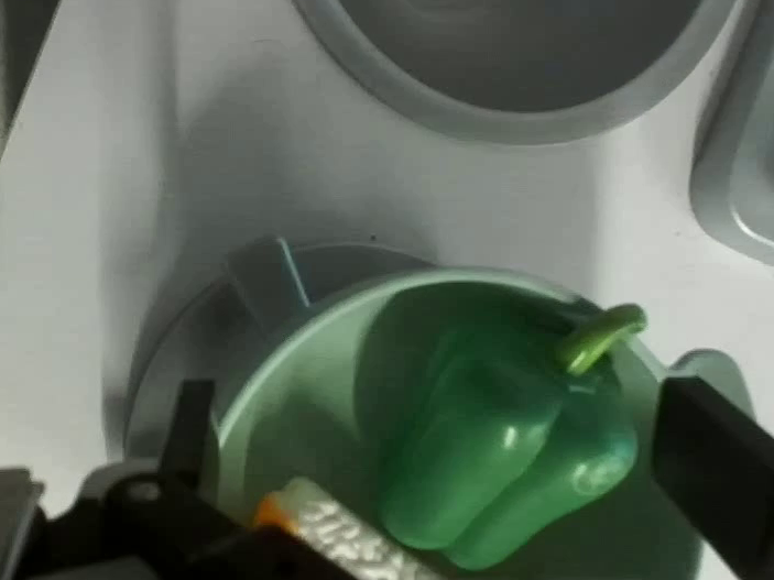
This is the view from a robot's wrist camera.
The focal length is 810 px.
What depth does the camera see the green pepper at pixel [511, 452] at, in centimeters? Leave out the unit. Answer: 16.2
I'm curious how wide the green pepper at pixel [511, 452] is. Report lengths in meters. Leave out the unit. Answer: 0.048
